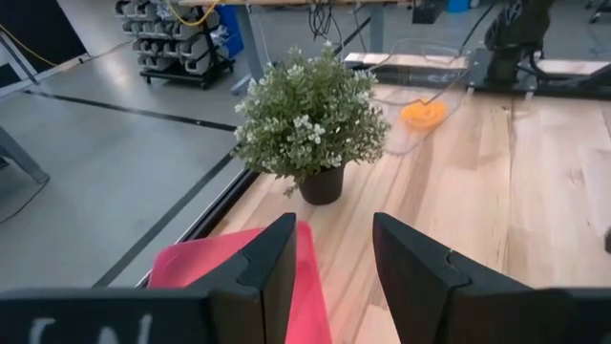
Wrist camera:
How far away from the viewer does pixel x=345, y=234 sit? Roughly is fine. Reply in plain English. The camera sees pixel x=345, y=234 at a depth of 44 cm.
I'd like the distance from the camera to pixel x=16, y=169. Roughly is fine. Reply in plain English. Pixel x=16, y=169 lies at roughly 237 cm from the camera.
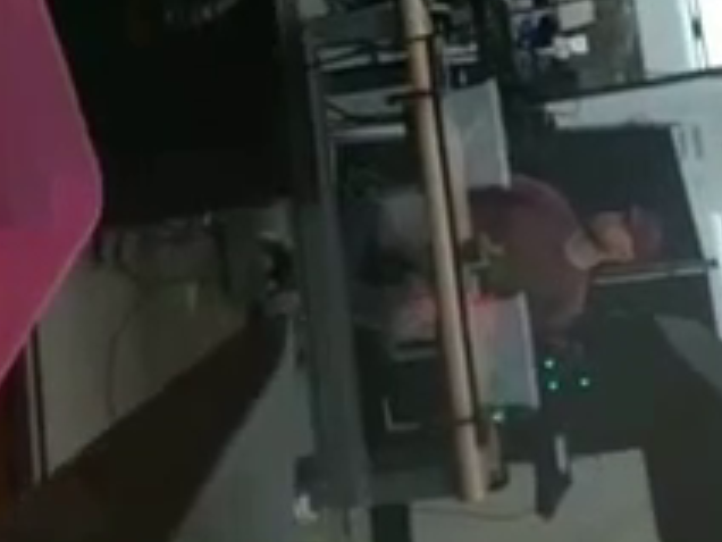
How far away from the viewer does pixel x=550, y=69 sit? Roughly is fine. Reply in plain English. The camera sees pixel x=550, y=69 at a depth of 365 cm.
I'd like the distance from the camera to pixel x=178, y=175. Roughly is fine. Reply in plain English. Pixel x=178, y=175 lies at roughly 255 cm from the camera.
